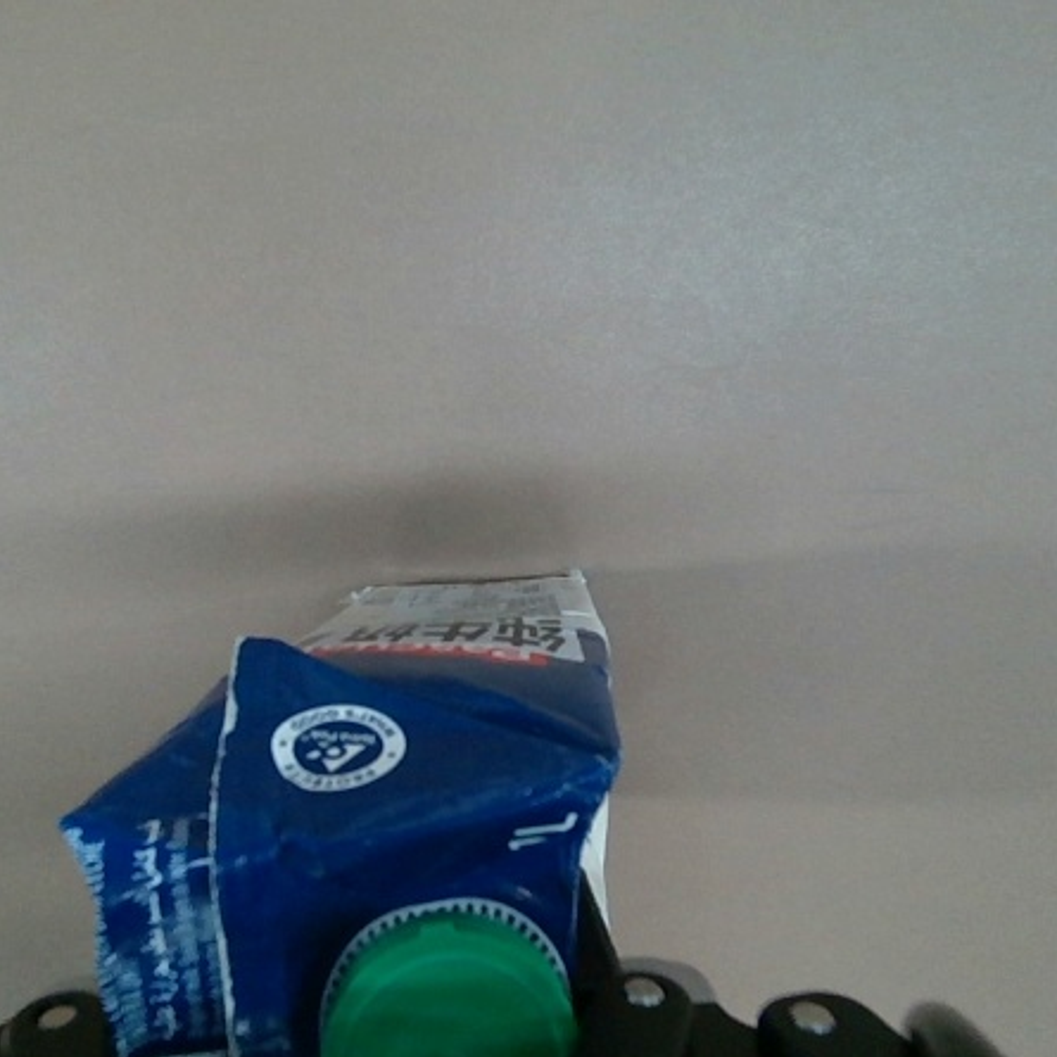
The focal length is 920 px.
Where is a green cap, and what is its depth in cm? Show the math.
Position in the image: (450, 1022)
Endpoints: (324, 1026), (576, 1026)
Size in pixels = 576 - 324 = 252 px
Real size ≈ 3.0 cm
Distance = focal length · real size / size in pixels = 920 · 3.0 / 252 = 11.0 cm
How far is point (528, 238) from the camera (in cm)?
28.4
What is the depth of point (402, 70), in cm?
27.9
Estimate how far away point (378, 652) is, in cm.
18.6
